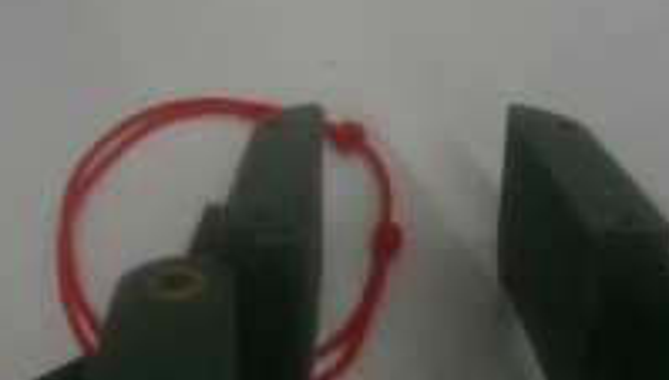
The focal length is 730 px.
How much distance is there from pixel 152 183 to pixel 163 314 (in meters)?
0.064

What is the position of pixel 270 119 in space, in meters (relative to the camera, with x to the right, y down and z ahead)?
(-0.008, -0.009, 0.096)

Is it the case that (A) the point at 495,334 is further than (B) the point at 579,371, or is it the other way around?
(A) the point at 495,334

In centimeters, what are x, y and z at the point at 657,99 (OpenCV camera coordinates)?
(5.7, -1.6, 12.7)

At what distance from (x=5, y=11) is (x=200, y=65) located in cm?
4.2

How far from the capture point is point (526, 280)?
3.43 inches

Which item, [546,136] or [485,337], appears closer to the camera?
[546,136]

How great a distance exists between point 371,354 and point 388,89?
0.046 m

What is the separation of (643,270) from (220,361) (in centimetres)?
4.0

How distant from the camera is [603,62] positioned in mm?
130

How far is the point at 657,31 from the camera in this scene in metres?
0.132

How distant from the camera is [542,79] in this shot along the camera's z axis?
0.425 ft

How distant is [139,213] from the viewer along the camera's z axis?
12.4 cm

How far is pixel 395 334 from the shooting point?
114 millimetres

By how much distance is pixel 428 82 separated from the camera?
0.130 meters

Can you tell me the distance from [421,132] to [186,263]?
64 millimetres

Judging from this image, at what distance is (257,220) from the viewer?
7.5 centimetres

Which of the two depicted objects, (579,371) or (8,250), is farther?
(8,250)

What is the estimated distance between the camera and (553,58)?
0.430 ft

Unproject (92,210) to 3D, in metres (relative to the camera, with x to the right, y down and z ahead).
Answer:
(-0.041, 0.003, 0.124)
